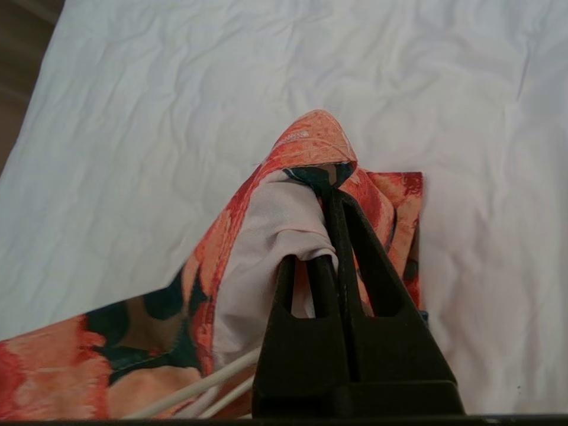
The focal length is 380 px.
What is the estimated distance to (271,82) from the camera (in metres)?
0.437

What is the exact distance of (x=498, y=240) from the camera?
280mm

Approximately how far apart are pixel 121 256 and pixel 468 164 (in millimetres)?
452

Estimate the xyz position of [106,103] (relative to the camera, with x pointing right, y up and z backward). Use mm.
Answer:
(-287, 176, -616)

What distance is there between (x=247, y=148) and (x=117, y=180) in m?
0.250

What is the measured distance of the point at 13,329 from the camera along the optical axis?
0.644m

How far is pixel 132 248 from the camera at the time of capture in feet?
1.712

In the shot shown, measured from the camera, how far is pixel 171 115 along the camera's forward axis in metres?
0.527

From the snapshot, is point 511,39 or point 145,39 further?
point 145,39

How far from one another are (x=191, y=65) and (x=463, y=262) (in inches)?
16.62

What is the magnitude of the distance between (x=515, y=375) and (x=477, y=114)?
8.01 inches

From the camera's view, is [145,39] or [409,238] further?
[145,39]

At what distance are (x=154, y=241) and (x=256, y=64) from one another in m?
0.259

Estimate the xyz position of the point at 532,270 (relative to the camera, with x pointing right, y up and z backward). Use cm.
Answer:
(17.9, -4.1, -26.6)

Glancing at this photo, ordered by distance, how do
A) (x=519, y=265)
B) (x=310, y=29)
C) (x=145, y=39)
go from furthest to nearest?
1. (x=145, y=39)
2. (x=310, y=29)
3. (x=519, y=265)

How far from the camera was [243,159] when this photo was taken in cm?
42.8

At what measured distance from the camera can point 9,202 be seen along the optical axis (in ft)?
2.388

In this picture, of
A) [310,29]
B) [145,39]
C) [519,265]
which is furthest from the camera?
[145,39]

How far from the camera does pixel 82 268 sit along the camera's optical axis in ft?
1.880

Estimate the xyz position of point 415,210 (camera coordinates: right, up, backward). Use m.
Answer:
(0.111, 0.002, -0.316)

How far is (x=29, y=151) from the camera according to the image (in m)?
0.723

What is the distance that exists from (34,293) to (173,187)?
1.120 ft

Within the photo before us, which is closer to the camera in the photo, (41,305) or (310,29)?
(310,29)
